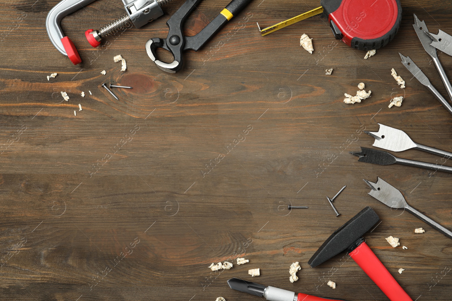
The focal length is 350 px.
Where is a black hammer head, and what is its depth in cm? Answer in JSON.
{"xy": [345, 236], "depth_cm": 39.5}
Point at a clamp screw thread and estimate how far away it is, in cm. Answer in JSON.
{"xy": [115, 25], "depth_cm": 41.8}
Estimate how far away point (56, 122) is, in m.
0.439
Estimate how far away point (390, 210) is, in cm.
41.3
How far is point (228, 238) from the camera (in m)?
0.423
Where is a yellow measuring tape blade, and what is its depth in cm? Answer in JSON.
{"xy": [292, 21], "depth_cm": 42.2}
